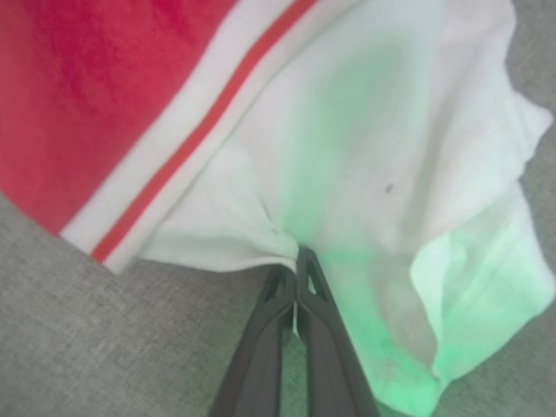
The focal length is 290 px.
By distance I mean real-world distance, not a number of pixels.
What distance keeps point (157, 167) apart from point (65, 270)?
4.4cm

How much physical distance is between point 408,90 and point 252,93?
0.152 ft

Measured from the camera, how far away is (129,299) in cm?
9.0

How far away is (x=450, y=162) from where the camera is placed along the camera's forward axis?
80mm

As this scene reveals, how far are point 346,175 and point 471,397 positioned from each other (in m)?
0.089

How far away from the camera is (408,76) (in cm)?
8.3

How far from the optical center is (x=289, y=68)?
0.083 meters

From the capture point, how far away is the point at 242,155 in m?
0.085

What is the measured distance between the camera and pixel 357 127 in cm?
8.6

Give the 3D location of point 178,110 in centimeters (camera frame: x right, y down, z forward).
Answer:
(-2.8, -2.7, 8.1)

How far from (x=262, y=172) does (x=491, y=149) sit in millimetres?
67

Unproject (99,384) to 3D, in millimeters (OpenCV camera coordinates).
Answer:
(-57, 56, 91)

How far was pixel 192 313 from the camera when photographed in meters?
0.091

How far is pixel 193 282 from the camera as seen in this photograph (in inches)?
3.54

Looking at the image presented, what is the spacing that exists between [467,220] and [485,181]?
0.040 feet

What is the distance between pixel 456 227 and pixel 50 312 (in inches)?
4.93

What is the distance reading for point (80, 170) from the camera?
80 millimetres

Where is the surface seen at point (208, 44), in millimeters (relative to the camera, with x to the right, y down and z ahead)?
(-19, -46, 79)
